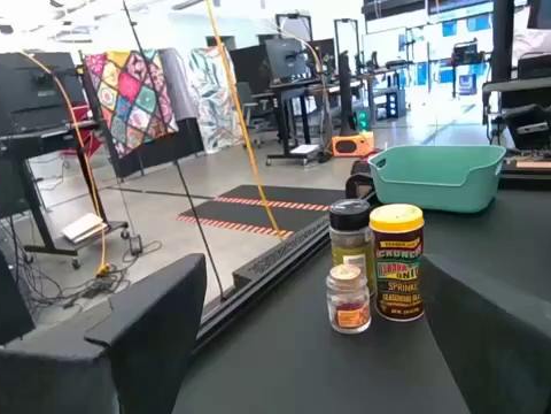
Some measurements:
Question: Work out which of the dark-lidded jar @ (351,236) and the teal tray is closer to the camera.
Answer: Looks like the dark-lidded jar.

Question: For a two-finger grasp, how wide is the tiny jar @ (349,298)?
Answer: The tiny jar @ (349,298): about 4.0 cm.

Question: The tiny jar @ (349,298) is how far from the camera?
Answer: Roughly 35.1 cm.

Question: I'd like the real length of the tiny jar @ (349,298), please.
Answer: Around 6.6 cm, longest side.

